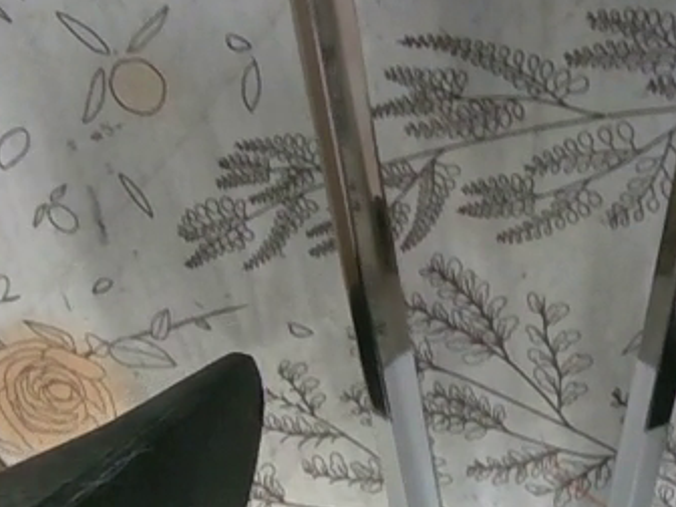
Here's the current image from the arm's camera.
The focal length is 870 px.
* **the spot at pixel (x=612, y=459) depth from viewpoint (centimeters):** 15
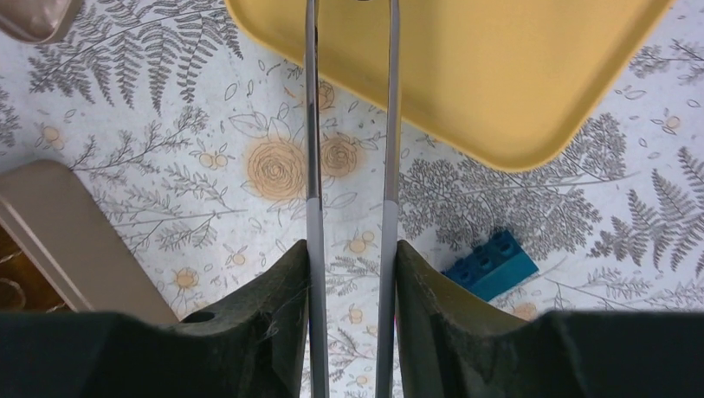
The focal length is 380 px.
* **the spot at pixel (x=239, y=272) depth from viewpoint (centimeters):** 28
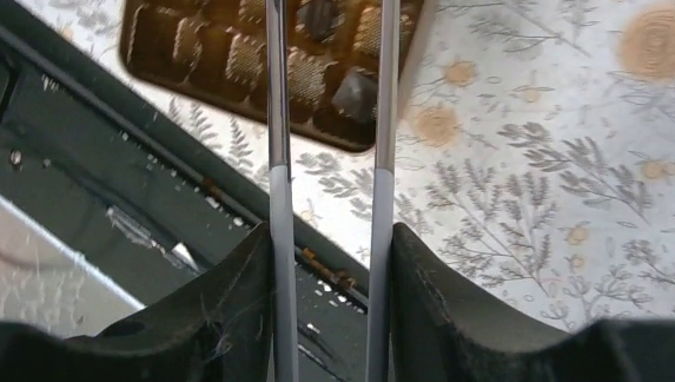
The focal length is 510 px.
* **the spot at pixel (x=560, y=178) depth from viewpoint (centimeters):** 34
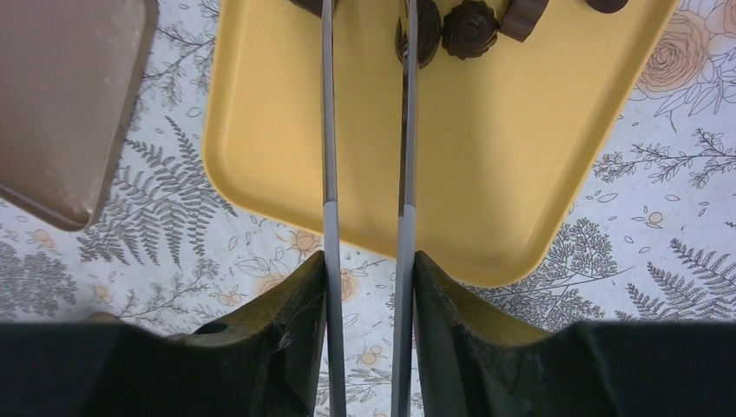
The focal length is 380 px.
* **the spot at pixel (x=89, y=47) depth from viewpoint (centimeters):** 23
